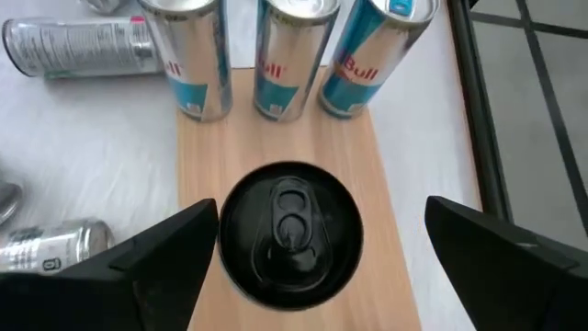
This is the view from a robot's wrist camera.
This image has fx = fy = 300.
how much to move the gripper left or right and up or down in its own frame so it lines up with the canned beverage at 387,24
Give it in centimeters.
right: 5.1 centimeters, then up: 7.4 centimeters
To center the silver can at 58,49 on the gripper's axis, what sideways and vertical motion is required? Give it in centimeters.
left: 23.2 centimeters, then up: 6.0 centimeters
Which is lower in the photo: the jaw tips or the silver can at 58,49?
the jaw tips
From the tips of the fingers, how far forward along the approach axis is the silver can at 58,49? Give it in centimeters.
20.4 centimeters
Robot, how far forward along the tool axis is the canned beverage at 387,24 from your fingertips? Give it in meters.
0.116 meters
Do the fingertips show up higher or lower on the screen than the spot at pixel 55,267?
higher
